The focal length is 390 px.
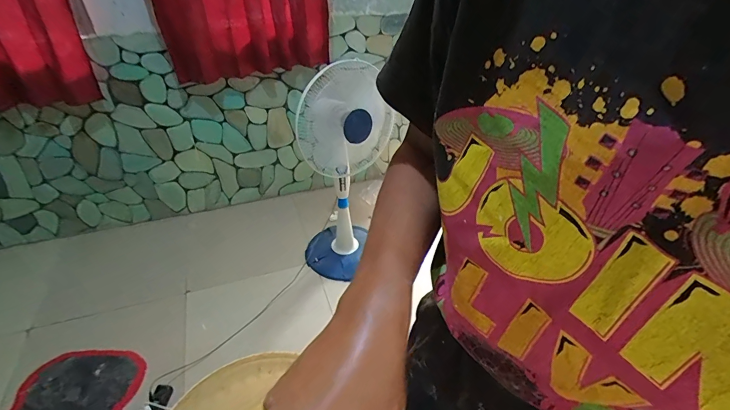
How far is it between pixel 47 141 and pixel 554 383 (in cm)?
200.1

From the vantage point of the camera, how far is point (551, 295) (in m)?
0.253

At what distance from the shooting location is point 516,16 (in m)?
0.216

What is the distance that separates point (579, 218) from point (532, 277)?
0.197ft

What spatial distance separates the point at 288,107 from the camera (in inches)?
78.38

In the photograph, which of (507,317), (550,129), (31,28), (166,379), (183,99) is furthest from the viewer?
(183,99)

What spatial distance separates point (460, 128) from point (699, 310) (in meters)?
0.162

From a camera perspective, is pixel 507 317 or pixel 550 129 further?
pixel 507 317

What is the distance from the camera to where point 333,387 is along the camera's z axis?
23.3 centimetres

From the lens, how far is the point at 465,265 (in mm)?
292

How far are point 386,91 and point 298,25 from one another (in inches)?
58.59

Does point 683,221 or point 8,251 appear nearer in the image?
point 683,221

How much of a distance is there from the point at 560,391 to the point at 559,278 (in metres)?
0.096

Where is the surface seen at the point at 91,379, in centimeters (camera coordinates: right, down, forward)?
(-97.1, 62.1, 136.8)

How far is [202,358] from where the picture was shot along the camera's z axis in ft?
4.818

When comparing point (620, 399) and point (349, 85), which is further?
point (349, 85)

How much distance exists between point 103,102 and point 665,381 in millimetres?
1958

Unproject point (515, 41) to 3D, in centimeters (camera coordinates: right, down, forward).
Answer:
(8.6, -9.4, 22.0)

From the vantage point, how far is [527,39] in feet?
0.700

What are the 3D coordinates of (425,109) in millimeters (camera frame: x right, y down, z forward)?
(62, -98, 396)

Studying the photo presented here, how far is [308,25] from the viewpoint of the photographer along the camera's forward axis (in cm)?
169.9

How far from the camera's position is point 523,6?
0.211 meters

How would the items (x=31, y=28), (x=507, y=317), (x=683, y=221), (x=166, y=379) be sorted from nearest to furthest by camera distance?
(x=683, y=221)
(x=507, y=317)
(x=31, y=28)
(x=166, y=379)
